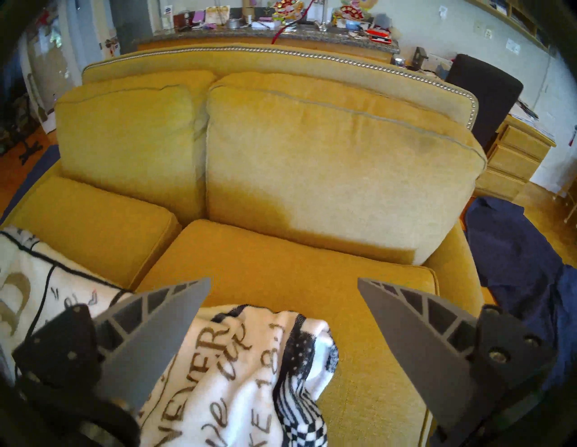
[request] Please tell me the depth of point (x=313, y=94) as seen from the camera.
[reply] 443 millimetres.
[request] Please tell me the depth of point (x=381, y=187) as seen from the camera.
[reply] 436 millimetres.
[request] Please tell me the depth of point (x=362, y=195) as seen from the camera.
[reply] 447 millimetres.
[request] Please tell me the depth of point (x=296, y=181) as seen from the camera.
[reply] 468 millimetres.
